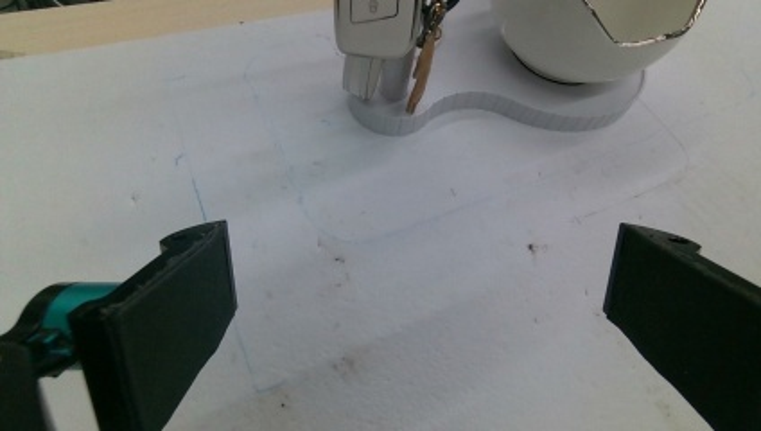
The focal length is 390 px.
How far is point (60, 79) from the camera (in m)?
0.253
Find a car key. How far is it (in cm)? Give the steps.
Pixel: (376, 22)
Edges: (340, 49), (411, 49)
Size in pixels = 411 − 340 = 71 px
Physical size ≈ 3.6 cm
Depth = focal length × physical size ÷ size in pixels = 390 × 3.6 ÷ 71 = 19.8 cm
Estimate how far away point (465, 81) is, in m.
0.278
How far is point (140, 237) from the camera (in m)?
0.208
